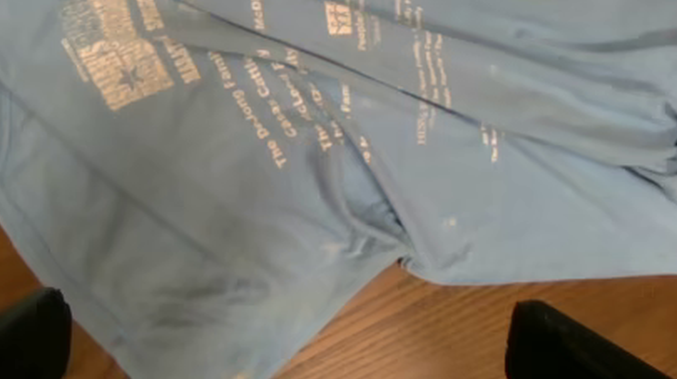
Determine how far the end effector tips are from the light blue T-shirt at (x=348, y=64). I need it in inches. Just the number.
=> 13.3
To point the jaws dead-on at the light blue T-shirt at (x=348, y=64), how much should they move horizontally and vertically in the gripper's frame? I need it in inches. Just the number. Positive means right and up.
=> 1.7, -2.7
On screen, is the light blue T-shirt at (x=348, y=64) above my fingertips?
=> yes
